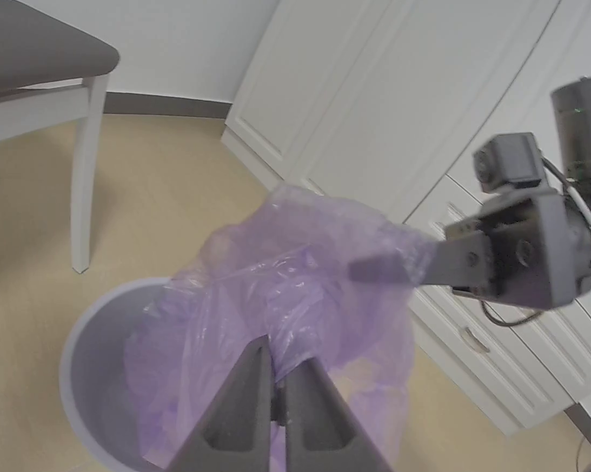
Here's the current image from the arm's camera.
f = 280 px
How do pixel (483, 365) and pixel (501, 119) compare, which is closer to the camera?

pixel (501, 119)

what is distance between pixel (263, 30) and pixel (404, 147)
In millimeters, please.

886

distance from camera to pixel (84, 287), in millimeters?

465

Which is nearer in depth, pixel (404, 147) or pixel (263, 30)?

pixel (404, 147)

